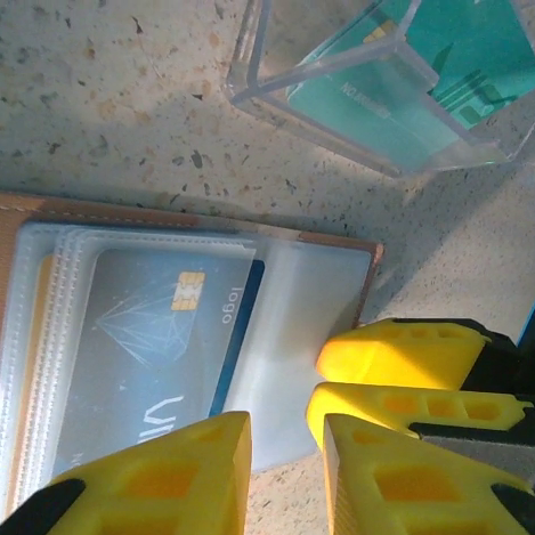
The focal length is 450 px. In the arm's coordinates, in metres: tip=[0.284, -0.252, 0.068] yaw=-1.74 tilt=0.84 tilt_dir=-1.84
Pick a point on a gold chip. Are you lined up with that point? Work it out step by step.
Gold chip: pixel (188, 291)
Spot straight below the gripper: (167, 345)
Offset right in the picture ≈ 0.008 m
Offset up in the picture ≈ 0.013 m
Picture right, in the arm's axes = (cos(yaw), sin(yaw)) = (cos(-1.74), sin(-1.74)) = (-0.168, -0.986)
Picture up, in the arm's axes = (-sin(yaw), cos(yaw)) = (0.986, -0.168)
Move = offset right × picture right + offset up × picture up = 0.008 × (-0.168, -0.986) + 0.013 × (0.986, -0.168) = (0.011, -0.010) m
Target = tip + move = (0.284, -0.252) + (0.011, -0.010) = (0.295, -0.262) m
Distance to move = √(0.011² + (-0.010)²) = 0.015 m
Lined up (within 0.02 m)? 0.015 < 0.02, so yes
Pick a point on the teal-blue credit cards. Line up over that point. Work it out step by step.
Teal-blue credit cards: pixel (452, 53)
Spot straight below the gripper: (167, 345)
Offset right in the picture ≈ 0.090 m
Offset up in the picture ≈ 0.065 m
Picture right, in the arm's axes = (cos(yaw), sin(yaw)) = (cos(-1.74), sin(-1.74)) = (-0.168, -0.986)
Picture up, in the arm's axes = (-sin(yaw), cos(yaw)) = (0.986, -0.168)
Move = offset right × picture right + offset up × picture up = 0.090 × (-0.168, -0.986) + 0.065 × (0.986, -0.168) = (0.049, -0.100) m
Target = tip + move = (0.284, -0.252) + (0.049, -0.100) = (0.333, -0.352) m
Distance to move = √(0.049² + (-0.100)²) = 0.111 m
Already lined up (within 0.02 m)? 0.111 ≥ 0.02, so no
